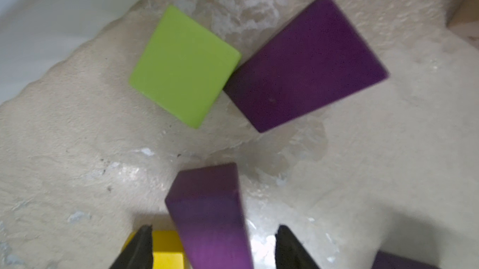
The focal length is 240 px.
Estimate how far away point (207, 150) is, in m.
0.115
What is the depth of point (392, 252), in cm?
11.5
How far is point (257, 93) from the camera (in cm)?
9.7
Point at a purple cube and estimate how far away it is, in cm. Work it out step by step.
Location: (203, 204)
Edge pixels: (177, 231), (244, 220)
Size in the image = √((244 − 177)² + (231 − 220)²) = 68 px
Physical size ≈ 2.8 cm
Distance = focal length × physical size / size in the image = 240 × 2.8 / 68 = 9.9 cm
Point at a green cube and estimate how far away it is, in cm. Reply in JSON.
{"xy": [187, 63], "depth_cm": 8.0}
